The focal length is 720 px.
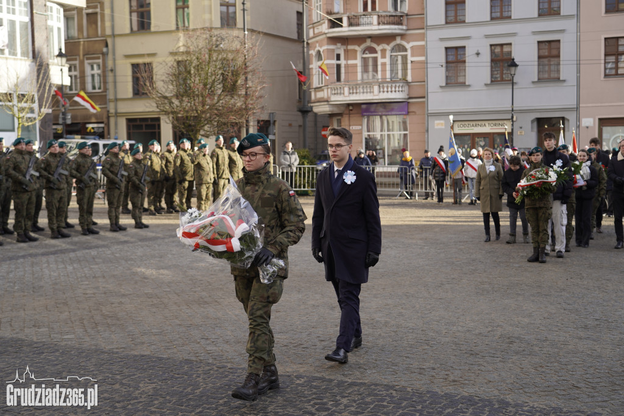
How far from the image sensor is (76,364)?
627 centimetres

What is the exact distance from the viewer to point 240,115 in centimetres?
3272

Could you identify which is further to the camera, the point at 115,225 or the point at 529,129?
the point at 529,129

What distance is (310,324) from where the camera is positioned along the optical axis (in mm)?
7723

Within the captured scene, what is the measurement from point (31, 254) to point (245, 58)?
842 inches

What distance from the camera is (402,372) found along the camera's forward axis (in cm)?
595

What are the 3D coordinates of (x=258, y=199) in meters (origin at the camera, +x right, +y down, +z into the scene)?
(-0.42, -0.07, 5.58)

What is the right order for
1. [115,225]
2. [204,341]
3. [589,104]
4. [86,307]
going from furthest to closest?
[589,104], [115,225], [86,307], [204,341]

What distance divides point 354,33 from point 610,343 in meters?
35.8

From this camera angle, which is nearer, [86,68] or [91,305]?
[91,305]

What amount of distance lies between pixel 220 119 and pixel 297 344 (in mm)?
25679

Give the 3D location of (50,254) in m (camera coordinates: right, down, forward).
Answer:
(-5.00, 0.88, 13.70)

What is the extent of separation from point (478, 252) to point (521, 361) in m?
7.24

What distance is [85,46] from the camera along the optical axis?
46.6 m

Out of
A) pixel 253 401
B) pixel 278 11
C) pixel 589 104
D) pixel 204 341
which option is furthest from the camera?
pixel 278 11

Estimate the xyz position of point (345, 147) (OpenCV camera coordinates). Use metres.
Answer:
(0.30, -0.55, 6.45)

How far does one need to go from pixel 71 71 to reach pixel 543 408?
4668 cm

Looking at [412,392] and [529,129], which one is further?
[529,129]

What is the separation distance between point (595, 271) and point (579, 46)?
95.8 feet

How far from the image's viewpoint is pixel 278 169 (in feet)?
94.7

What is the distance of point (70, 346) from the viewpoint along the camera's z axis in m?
6.92

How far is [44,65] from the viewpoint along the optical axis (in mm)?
33812

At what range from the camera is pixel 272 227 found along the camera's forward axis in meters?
5.64
